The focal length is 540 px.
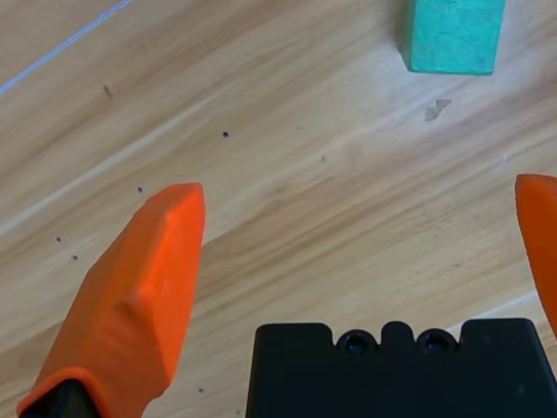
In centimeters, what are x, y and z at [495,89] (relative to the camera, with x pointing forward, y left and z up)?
(28.4, -12.0, 6.6)

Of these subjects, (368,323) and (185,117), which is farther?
(368,323)

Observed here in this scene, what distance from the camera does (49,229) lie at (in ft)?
1.185

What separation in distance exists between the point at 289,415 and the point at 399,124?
25.2 cm

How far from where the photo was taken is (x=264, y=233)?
345 millimetres

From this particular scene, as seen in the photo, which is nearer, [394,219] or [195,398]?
[394,219]

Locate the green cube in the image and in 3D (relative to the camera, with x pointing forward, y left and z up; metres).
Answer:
(454,25), at (0.232, -0.080, 0.084)

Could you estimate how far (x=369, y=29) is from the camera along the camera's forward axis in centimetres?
27.7

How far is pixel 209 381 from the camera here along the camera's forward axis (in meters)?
0.412

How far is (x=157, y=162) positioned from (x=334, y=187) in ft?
0.353

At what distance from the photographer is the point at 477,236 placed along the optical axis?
329 millimetres

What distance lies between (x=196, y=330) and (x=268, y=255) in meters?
0.083

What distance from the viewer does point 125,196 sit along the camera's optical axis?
34.3 cm

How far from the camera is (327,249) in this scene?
346mm

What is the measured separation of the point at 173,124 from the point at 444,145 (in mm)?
158

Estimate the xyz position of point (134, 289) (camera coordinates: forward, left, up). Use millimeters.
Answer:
(100, 26, -14)

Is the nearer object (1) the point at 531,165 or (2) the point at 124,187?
(1) the point at 531,165

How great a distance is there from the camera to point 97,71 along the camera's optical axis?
1.003ft
